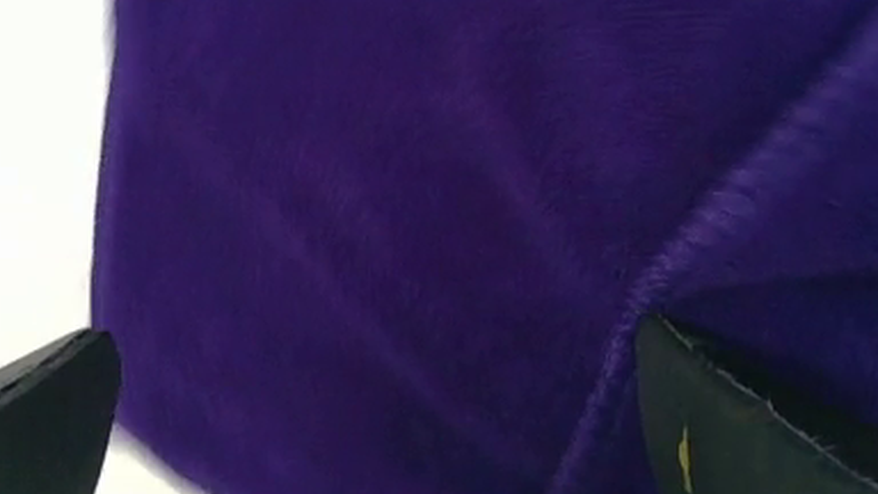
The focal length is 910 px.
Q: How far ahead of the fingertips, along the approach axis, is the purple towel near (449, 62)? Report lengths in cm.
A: around 3.5 cm
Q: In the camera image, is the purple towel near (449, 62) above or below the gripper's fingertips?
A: above
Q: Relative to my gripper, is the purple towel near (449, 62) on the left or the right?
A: right
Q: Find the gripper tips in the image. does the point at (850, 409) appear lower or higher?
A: lower
